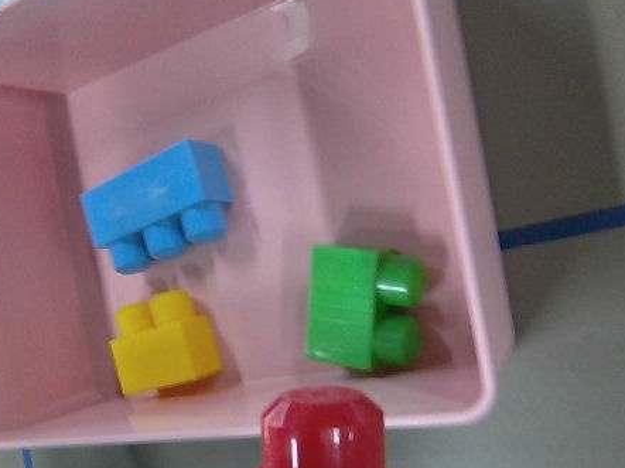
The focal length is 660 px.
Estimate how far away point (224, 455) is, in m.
0.44
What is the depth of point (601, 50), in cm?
30.4
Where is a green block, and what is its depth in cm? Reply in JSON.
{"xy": [362, 328], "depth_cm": 33.4}
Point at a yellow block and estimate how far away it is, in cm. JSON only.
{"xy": [164, 349], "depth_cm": 40.3}
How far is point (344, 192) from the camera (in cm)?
37.5
